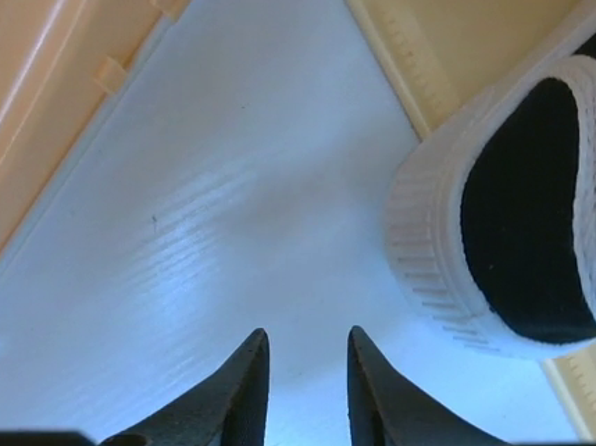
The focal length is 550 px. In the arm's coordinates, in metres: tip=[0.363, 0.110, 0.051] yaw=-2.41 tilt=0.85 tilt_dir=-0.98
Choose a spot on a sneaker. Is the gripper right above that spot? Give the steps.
Sneaker: pixel (568, 214)
Going straight down, the gripper lands at: (284, 320)
Gap right in the image ≈ 0.051 m
Gap up in the image ≈ 0.032 m
Image right, in the arm's axes = (cos(yaw), sin(yaw)) = (cos(-2.41), sin(-2.41)) = (-0.744, -0.668)
Image up, in the arm's axes = (-sin(yaw), cos(yaw)) = (0.668, -0.744)
Move = gap right · image right + gap up · image up = 0.051 · (-0.744, -0.668) + 0.032 · (0.668, -0.744) = (-0.017, -0.058) m
Goal = tip + move = (0.363, 0.110) + (-0.017, -0.058) = (0.346, 0.052) m
Length of the move = √((-0.017)² + (-0.058)²) = 0.060 m
Lined up (within 0.02 m)? 0.060 ≥ 0.02, so no
